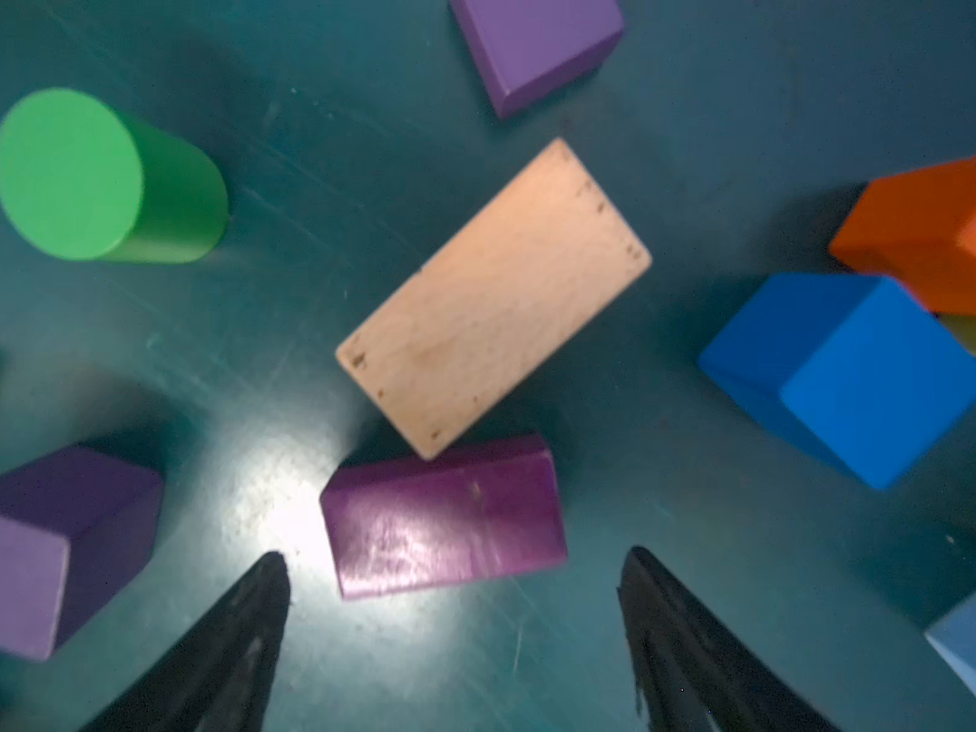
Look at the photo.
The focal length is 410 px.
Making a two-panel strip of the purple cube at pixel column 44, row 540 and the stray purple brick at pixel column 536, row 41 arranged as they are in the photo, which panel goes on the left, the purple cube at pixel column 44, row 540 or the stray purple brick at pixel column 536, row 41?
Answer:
the purple cube
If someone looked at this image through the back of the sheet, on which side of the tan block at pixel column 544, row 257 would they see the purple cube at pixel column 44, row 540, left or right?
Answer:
right
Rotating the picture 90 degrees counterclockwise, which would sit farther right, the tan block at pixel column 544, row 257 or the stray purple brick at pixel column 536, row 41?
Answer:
the tan block
